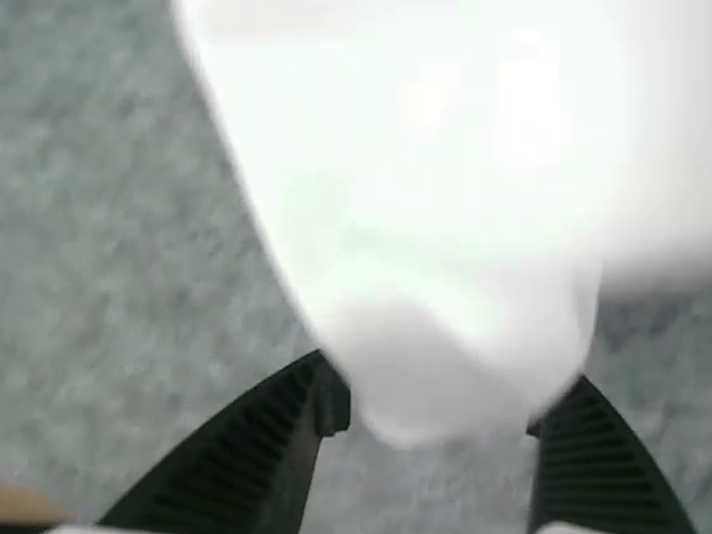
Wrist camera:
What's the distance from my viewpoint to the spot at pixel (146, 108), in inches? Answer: Approximately 4.8 inches.
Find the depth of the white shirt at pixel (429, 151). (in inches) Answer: Approximately 4.6 inches.
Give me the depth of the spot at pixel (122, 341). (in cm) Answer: Approximately 15.8 centimeters.
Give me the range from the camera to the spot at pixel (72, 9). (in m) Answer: Approximately 0.114 meters.
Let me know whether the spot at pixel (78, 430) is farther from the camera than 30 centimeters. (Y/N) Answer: N.
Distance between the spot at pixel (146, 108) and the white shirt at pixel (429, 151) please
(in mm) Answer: Approximately 59 millimeters.
